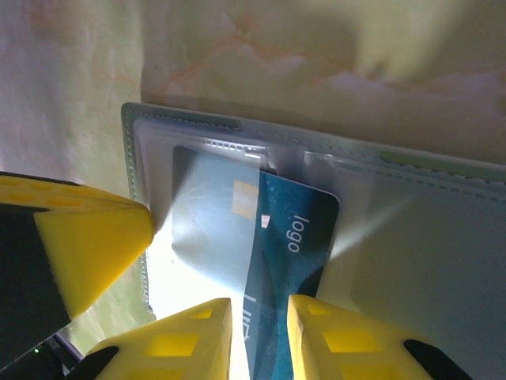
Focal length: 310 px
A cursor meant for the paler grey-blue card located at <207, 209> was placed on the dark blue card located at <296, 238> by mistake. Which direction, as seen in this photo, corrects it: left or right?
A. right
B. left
B
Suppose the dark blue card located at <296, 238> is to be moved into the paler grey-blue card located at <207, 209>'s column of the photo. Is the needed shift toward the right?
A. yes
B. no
B
